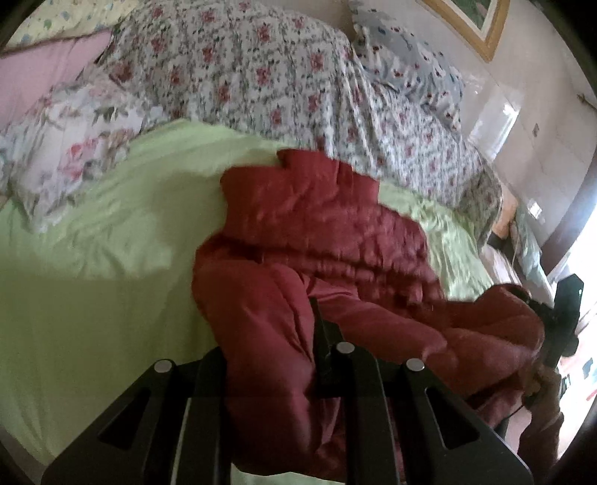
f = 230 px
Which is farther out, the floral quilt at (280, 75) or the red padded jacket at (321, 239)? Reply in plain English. Between the floral quilt at (280, 75) and the red padded jacket at (321, 239), the more distant from the lens is the floral quilt.
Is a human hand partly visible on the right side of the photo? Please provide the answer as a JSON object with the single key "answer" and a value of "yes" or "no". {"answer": "yes"}
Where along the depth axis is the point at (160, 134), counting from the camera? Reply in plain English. The point at (160, 134) lies at roughly 421 mm from the camera.
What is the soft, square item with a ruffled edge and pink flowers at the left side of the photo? A floral pillow
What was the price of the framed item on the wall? The price of the framed item cannot be determined from the photo.
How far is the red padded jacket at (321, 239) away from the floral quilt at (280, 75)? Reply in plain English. Straight-line distance, the red padded jacket at (321, 239) to the floral quilt at (280, 75): 422 mm.
